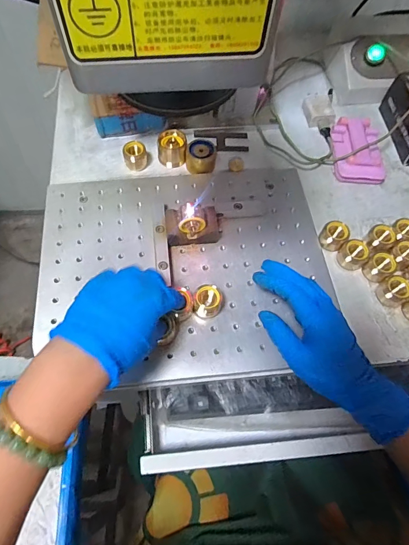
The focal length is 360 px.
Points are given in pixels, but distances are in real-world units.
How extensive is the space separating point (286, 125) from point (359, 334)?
0.325 m

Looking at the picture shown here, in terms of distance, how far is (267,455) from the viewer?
0.392 meters

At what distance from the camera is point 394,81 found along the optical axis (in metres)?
0.533

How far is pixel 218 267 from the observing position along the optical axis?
435mm

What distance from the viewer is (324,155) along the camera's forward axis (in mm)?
526

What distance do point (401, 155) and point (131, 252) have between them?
0.416m

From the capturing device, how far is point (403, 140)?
20.78 inches

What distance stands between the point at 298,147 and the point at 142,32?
16.80 inches

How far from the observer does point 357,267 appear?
1.482 ft

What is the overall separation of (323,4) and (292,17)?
0.081 metres

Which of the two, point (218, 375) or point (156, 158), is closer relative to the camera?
point (218, 375)

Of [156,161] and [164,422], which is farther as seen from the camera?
[156,161]

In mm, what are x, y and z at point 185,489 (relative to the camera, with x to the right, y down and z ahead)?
(-24, 264, 454)

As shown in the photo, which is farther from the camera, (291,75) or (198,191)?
(291,75)

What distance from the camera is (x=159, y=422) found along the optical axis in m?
0.435

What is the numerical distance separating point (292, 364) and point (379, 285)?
0.160 meters

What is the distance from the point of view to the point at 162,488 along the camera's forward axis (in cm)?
46.2

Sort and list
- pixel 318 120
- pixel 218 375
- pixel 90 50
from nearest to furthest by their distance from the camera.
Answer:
pixel 90 50, pixel 218 375, pixel 318 120

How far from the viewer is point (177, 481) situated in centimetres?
45.9

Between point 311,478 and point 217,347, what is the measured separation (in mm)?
234

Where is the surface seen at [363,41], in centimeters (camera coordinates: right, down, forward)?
(23.7, -34.7, 54.3)

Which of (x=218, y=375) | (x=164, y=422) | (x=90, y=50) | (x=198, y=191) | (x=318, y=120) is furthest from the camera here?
(x=318, y=120)

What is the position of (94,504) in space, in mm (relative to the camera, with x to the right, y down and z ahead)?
(-242, 503, 801)
